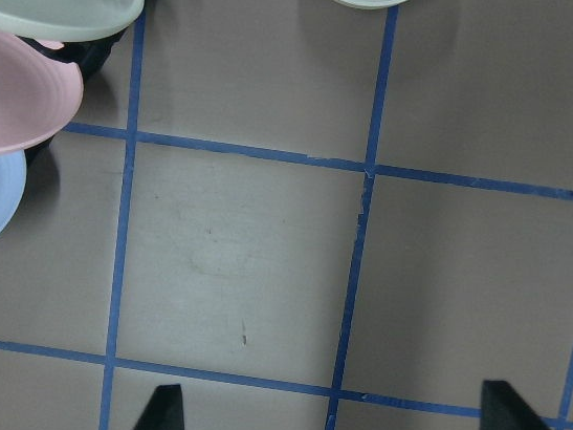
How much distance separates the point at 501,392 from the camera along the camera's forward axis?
0.13m

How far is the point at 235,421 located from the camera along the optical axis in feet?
1.71

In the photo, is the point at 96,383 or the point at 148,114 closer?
the point at 148,114

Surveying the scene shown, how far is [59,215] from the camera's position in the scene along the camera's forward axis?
498 millimetres

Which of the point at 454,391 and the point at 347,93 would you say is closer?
the point at 347,93

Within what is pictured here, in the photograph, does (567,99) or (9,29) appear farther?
(567,99)

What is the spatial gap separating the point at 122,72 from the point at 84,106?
51 millimetres

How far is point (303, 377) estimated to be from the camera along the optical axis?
20.16 inches

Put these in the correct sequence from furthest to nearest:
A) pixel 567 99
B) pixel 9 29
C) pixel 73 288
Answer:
pixel 73 288 → pixel 567 99 → pixel 9 29

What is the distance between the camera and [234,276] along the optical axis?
50.0 cm

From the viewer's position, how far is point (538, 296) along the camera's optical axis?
49.3 centimetres

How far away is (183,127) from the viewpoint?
48.3 centimetres

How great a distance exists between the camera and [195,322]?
508 mm

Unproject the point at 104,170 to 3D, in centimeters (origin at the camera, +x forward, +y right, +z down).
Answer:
(49.1, -18.3, -4.5)

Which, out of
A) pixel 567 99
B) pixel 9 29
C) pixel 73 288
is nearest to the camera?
pixel 9 29

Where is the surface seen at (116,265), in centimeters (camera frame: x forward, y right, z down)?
(50.3, -17.5, 5.3)

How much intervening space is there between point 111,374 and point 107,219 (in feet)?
0.55

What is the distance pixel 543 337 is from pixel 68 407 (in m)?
0.51

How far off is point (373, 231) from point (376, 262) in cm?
3.3

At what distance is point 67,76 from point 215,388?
1.122 feet

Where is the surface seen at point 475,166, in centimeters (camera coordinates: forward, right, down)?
(47.8, 18.6, -4.8)

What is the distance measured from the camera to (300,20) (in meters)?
0.47

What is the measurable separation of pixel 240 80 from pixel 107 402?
367 millimetres
